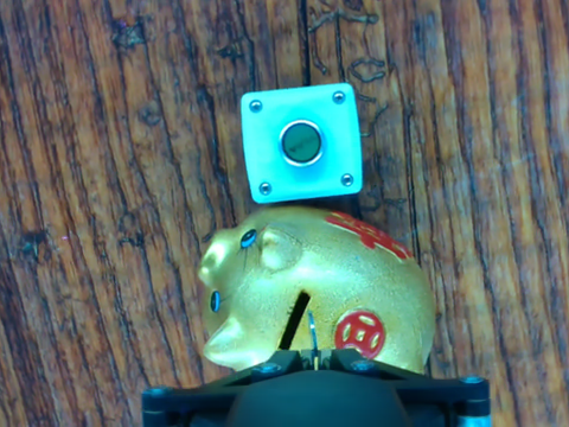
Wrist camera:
Q1. How far does point (363, 214) sit from point (382, 203) in cm?
A1. 1.7 centimetres

Q2. How far does point (217, 247) sit from point (98, 273)?
(A) 21.9 centimetres
(B) 13.5 centimetres
(C) 35.6 centimetres
(D) 58.0 centimetres
A2. B

Q3. How far does point (472, 100) sit from point (384, 128)?
(A) 7.0 centimetres
(B) 3.7 centimetres
A3. A

Q4. What's the distance to point (98, 273) from the camera position?
(A) 147.5 centimetres
(B) 272.3 centimetres
(C) 43.3 centimetres
(D) 79.9 centimetres
A4. C

